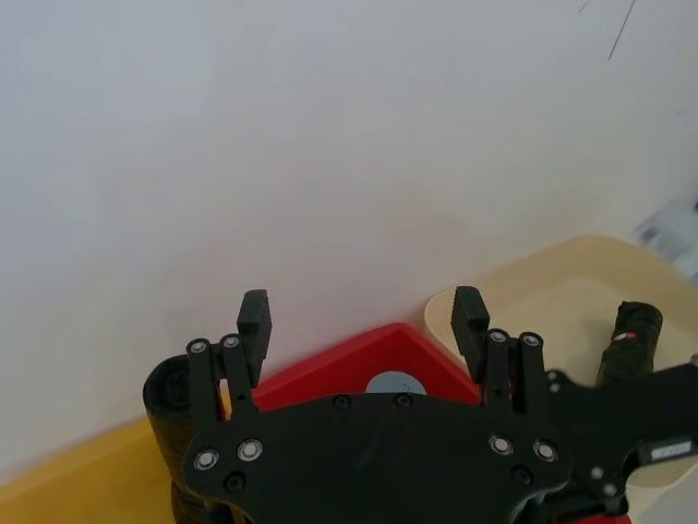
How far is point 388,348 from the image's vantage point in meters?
0.441

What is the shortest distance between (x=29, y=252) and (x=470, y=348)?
0.225m

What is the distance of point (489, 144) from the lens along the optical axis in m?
0.403

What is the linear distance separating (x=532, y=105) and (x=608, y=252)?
1.152ft

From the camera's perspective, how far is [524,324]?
587mm

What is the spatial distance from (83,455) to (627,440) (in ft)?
1.141

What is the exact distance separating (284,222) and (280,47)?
4.51 inches

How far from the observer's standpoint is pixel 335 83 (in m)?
0.281

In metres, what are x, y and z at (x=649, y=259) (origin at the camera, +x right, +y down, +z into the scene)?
(0.435, -0.006, 0.613)

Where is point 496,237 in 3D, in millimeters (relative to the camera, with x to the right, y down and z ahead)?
(172, -30, 496)

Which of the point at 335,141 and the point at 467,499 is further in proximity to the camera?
the point at 335,141

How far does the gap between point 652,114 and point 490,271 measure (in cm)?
29.8

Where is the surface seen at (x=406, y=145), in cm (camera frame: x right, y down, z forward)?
(4.7, -9.5, 34.4)

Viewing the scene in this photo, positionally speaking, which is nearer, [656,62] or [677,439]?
[677,439]

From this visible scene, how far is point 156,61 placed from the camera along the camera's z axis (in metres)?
0.216

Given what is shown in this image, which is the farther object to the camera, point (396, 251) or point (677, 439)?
point (396, 251)

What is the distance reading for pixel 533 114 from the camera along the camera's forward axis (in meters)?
0.415

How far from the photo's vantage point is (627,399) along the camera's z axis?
0.787 feet

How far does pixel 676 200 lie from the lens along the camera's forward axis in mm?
776

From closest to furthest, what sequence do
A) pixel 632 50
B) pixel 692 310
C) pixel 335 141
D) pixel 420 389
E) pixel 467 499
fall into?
pixel 467 499 < pixel 335 141 < pixel 420 389 < pixel 632 50 < pixel 692 310

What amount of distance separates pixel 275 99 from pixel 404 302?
256mm

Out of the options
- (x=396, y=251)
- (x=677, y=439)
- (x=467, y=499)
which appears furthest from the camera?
(x=396, y=251)

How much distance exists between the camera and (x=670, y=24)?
46.0 cm
